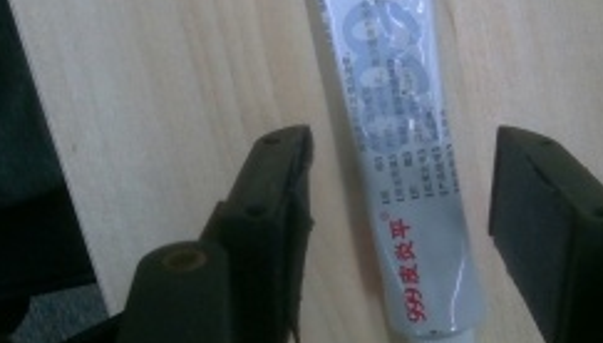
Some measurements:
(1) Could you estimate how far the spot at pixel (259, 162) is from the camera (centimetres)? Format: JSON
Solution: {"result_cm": 8.9}
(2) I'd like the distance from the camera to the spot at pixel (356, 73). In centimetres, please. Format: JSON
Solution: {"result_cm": 11.3}
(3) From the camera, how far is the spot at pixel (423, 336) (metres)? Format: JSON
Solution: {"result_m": 0.123}
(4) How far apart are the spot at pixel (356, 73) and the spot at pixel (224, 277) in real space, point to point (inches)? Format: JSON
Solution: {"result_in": 2.4}
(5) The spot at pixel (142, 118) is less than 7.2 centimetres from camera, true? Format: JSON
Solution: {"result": false}
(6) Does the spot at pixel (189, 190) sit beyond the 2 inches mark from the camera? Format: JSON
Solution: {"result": true}
